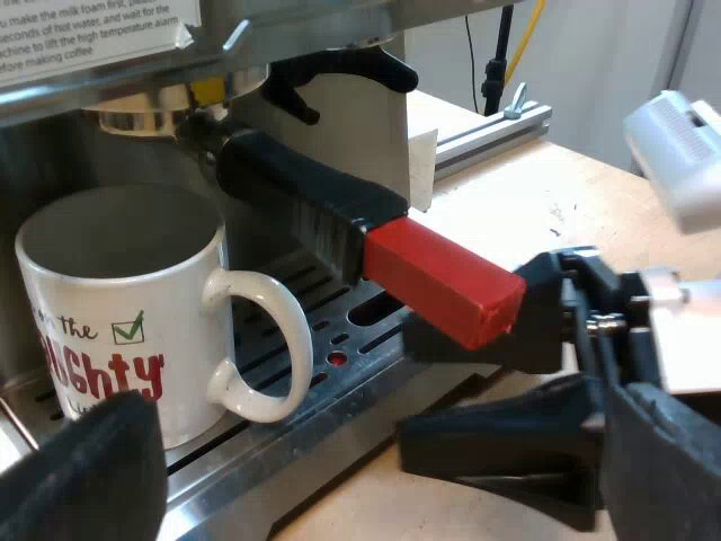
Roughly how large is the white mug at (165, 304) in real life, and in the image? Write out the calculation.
True size ~ 11.8 cm
Endpoints: (132, 185), (202, 432)
Apparent size = sqrt((202 - 132)**2 + (432 - 185)**2) = 257 px
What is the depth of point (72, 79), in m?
0.18
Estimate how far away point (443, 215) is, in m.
0.61
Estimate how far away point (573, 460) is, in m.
0.23
